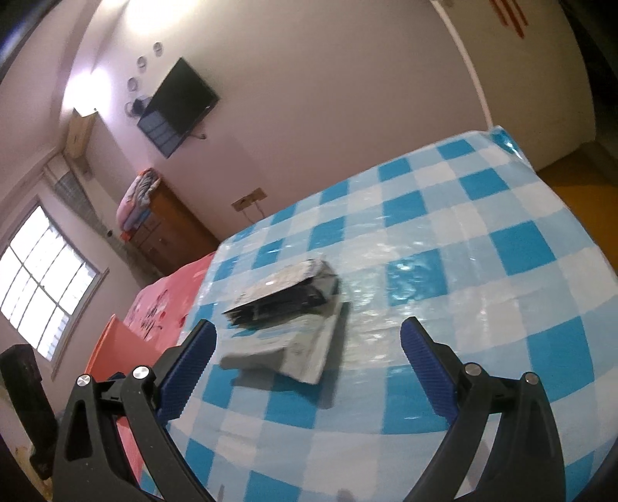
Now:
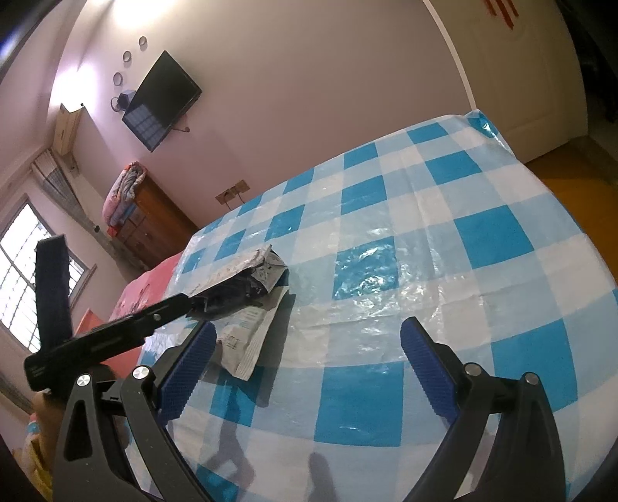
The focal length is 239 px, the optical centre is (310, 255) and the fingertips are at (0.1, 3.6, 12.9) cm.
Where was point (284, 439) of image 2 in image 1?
[350, 436]
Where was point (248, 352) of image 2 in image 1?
[313, 357]
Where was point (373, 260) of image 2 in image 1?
[422, 269]
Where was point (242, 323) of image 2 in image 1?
[304, 329]
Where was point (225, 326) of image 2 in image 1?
[284, 334]
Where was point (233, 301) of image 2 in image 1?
[287, 309]
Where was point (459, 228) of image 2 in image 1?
[494, 241]
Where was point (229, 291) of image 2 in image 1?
[283, 300]
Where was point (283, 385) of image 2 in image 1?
[346, 387]
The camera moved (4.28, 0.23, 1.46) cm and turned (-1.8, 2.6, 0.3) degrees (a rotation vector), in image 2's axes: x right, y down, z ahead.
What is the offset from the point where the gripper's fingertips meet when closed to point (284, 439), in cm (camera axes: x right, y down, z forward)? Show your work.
Same point in image 1: (350, 436)
Lens distortion: too large to triangulate
Depth ≈ 13.0 cm
Right of the camera ≈ -1.8 cm
Down from the camera ≈ 12.9 cm
Offset = (right, down, depth) - fingertips = (-1.8, 12.9, 13.0) - (0.1, 3.6, 12.9) = (-1.9, 9.3, 0.1) cm
Would closing now pinch that exact spot? no
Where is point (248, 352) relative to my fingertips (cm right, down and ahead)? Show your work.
Same point in image 1: (313, 357)
Lens distortion: too large to triangulate
Depth ≈ 16.6 cm
Right of the camera ≈ -4.7 cm
Down from the camera ≈ 7.3 cm
Offset = (right, down, depth) - fingertips = (-4.7, 7.3, 16.6) - (0.1, 3.6, 12.9) = (-4.8, 3.7, 3.7) cm
Would closing now pinch that exact spot? no
